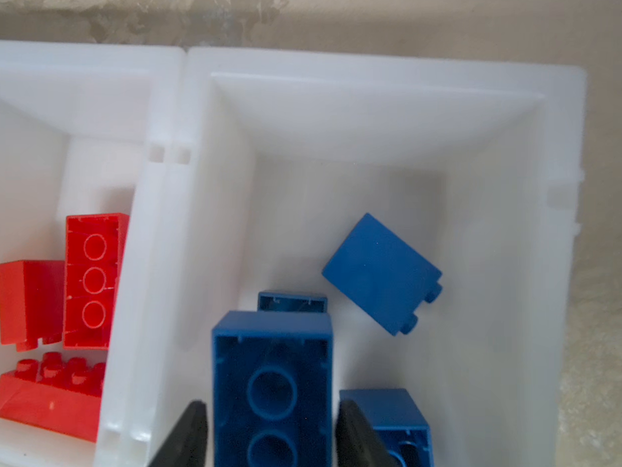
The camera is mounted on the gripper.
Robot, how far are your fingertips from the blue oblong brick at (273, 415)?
1.2 cm.
